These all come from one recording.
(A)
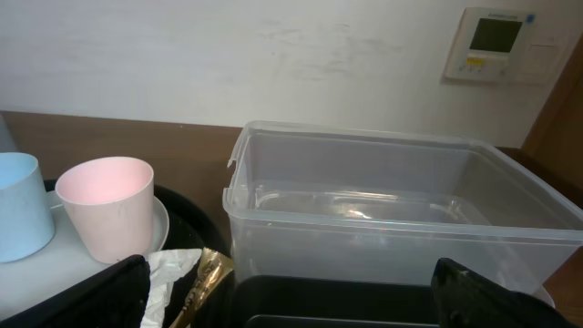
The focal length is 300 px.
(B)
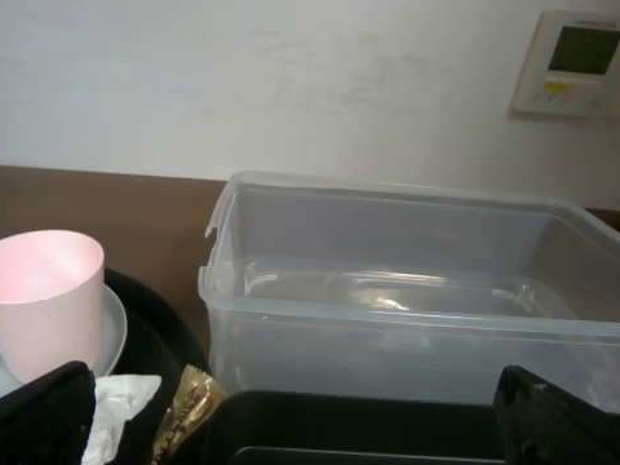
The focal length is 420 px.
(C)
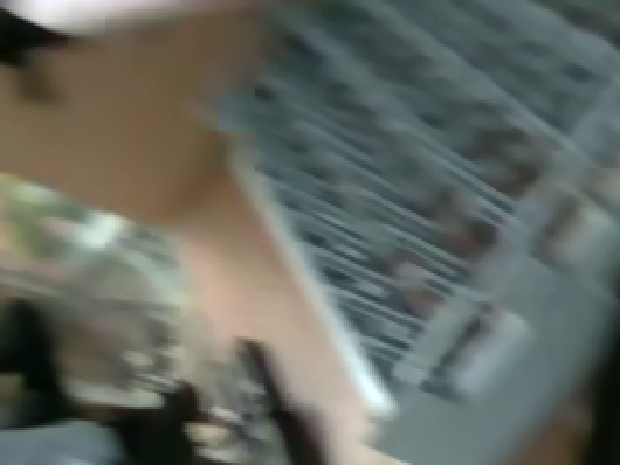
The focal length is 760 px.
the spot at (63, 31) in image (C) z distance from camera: 0.295 meters.
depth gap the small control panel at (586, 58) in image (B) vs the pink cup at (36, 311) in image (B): 0.326 meters.
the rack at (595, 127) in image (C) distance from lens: 0.362 meters.
